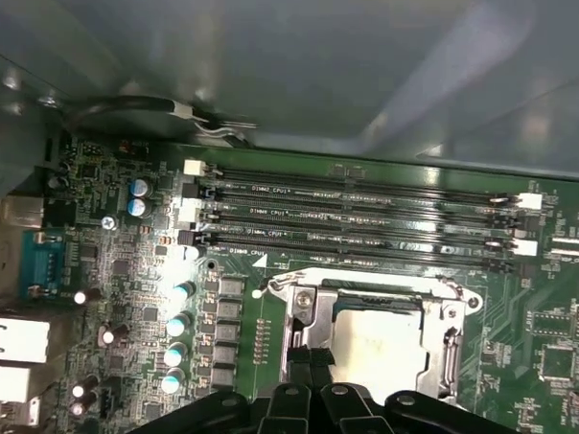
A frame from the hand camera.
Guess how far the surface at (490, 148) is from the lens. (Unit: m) Maybe 0.144 metres.
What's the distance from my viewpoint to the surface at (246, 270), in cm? About 18.2 centimetres from the camera.
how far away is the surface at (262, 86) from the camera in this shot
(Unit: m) Close to 0.111 metres.
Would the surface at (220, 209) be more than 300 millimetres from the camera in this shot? No.
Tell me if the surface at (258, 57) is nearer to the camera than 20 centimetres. Yes.
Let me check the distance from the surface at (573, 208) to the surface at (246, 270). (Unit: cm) It comes to 16.3 centimetres.
